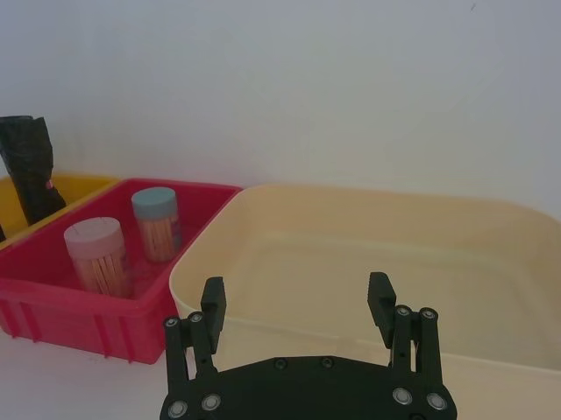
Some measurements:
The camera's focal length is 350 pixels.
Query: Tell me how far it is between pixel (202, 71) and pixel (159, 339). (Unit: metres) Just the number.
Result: 0.308
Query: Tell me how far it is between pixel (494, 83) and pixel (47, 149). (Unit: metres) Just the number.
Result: 0.522
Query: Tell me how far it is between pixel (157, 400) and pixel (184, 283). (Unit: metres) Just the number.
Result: 0.090
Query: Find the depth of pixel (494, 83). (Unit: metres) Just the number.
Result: 0.362
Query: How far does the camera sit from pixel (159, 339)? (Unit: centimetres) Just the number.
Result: 28.3
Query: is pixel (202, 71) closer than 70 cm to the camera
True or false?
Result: true
